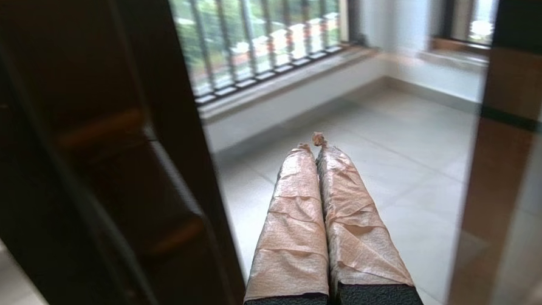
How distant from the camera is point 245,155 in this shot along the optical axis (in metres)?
2.168

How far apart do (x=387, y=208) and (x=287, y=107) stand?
2.679ft

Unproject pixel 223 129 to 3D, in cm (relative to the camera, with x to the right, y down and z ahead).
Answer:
(-23.2, -11.8, 204.1)

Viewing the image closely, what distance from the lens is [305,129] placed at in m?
2.341

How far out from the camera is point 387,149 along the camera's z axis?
2.166m

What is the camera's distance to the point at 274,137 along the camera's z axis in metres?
2.253

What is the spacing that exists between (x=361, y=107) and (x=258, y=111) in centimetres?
71.1

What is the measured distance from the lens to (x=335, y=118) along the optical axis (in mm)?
2401

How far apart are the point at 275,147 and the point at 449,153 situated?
92.8 centimetres

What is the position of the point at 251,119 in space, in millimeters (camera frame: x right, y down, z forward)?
(-94, -172, 2138)

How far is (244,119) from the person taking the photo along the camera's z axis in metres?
2.108

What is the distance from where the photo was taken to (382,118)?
2397mm

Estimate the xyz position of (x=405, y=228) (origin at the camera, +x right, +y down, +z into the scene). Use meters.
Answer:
(0.568, 0.319, 1.621)

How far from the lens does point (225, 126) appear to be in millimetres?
2045

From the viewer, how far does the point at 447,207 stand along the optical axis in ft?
5.615
